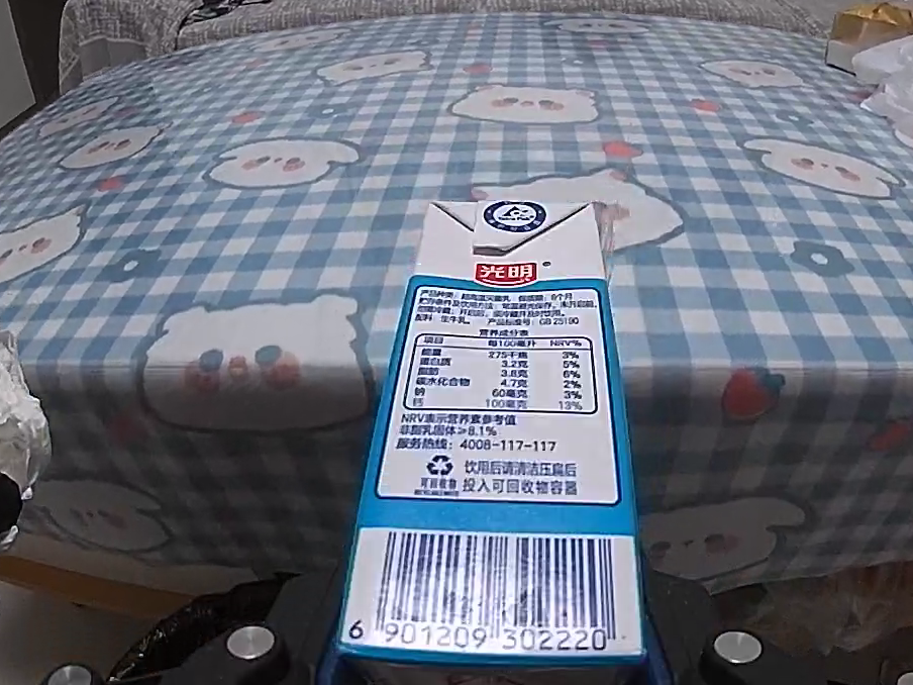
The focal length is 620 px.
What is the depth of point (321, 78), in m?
0.48
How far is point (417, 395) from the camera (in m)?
0.10
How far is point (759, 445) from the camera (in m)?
0.24
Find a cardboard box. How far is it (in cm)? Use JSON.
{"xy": [494, 583], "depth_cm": 8.1}
